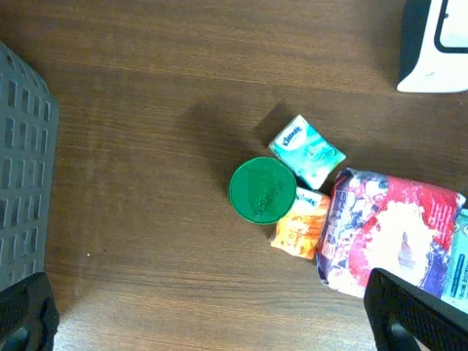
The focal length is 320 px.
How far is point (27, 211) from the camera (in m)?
0.34
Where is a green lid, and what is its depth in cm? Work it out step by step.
Position in the image: (263, 186)
Opposite edges: (247, 220), (277, 159)
Apparent span = sqrt((277 - 247)^2 + (220 - 159)^2) = 68 px
True span ≈ 6.6 cm
Depth = focal length * true span / apparent span = 320 * 6.6 / 68 = 31.1 cm
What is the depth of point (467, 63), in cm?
32.8
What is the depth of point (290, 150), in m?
0.36
